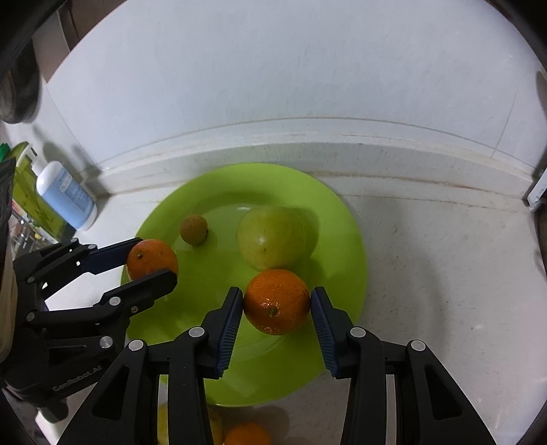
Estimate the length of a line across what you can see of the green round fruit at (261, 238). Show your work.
Real span ≈ 4.7 cm
Endpoints: (237, 240), (305, 235)
Apparent span = √((305 − 237)² + (240 − 235)²) = 68 px
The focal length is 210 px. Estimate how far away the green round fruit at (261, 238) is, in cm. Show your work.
Depth = focal length × real span / apparent span = 210 × 4.7 / 68 = 14.5 cm
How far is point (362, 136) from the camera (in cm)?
17.5
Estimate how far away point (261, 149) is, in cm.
19.9
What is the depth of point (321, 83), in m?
0.144
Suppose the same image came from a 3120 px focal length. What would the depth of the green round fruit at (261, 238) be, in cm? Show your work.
Depth = focal length × real span / apparent span = 3120 × 4.7 / 68 = 215.6 cm
